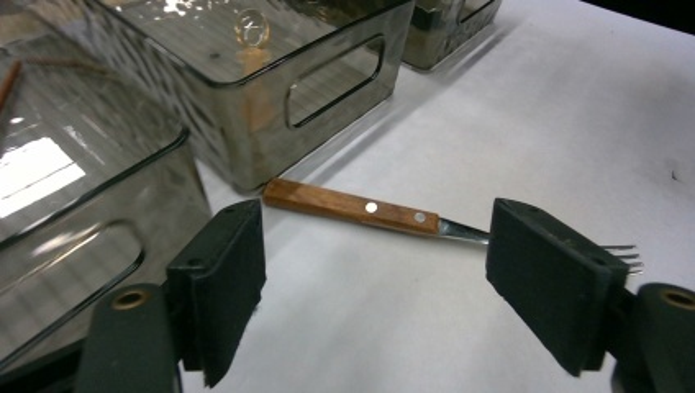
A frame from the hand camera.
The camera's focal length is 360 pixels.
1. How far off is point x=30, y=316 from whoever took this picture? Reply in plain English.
The distance from the camera to point x=30, y=316 is 15.2 cm.
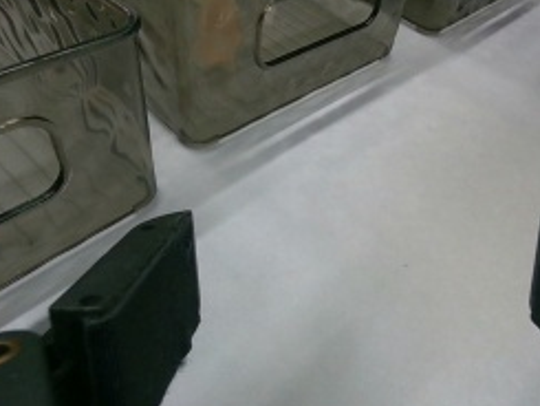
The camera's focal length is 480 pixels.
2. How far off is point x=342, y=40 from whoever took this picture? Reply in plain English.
The distance from the camera to point x=342, y=40 is 24.2 cm.
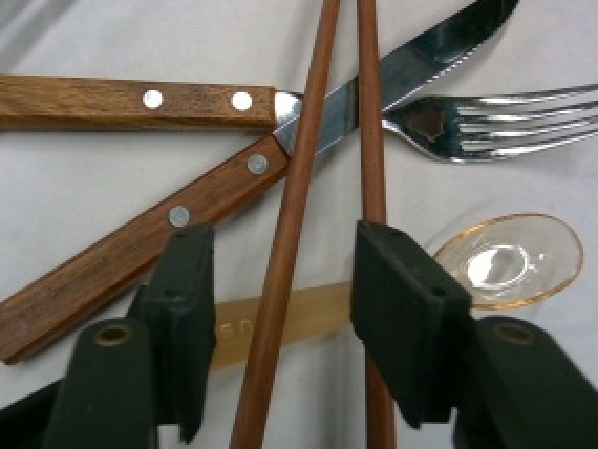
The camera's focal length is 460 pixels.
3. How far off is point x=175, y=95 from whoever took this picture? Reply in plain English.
The distance from the camera to point x=175, y=95 is 13.5 cm.
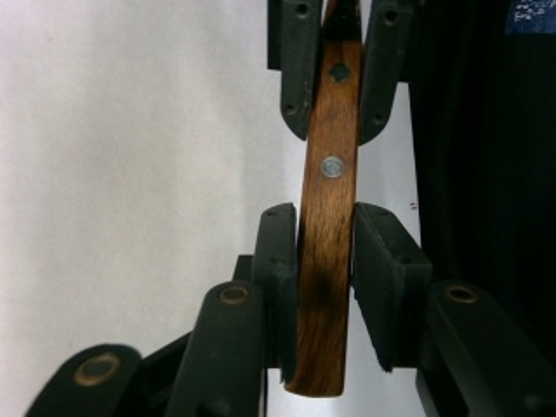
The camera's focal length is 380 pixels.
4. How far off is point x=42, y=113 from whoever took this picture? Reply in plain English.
The distance from the camera to point x=42, y=113 is 16.7 cm.
